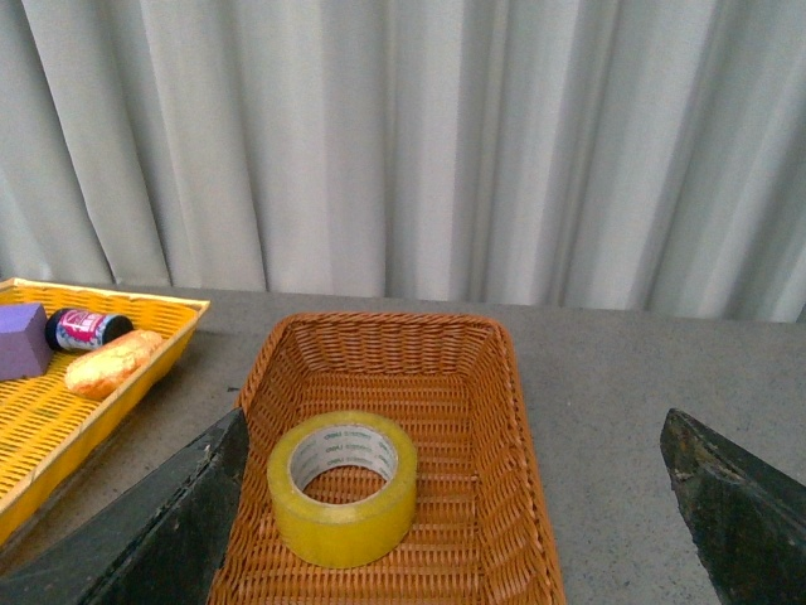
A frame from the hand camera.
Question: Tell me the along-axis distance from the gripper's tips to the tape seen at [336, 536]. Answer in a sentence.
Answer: The tape seen at [336, 536] lies ahead of the gripper tips, along the gripper axis, by 133mm.

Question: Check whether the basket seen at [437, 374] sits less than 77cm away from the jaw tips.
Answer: Yes

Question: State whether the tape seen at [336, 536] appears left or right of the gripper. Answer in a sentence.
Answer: With the gripper as reference, the tape seen at [336, 536] sits to the left.

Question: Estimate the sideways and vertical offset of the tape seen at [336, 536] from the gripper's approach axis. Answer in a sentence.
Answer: In gripper coordinates, pointing the fingers straight at the tape seen at [336, 536] calls for a shift of 52mm to the left and 223mm down.

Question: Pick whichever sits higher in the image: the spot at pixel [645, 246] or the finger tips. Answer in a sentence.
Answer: The spot at pixel [645, 246] is higher in the image.

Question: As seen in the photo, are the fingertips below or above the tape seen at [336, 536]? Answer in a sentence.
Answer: The fingertips appear above the tape seen at [336, 536] in the photo.

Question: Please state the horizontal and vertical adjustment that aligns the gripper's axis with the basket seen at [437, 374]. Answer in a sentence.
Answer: The in-plane displacement from the gripper axis to the basket seen at [437, 374] amounts to 27mm to the right and 261mm down.

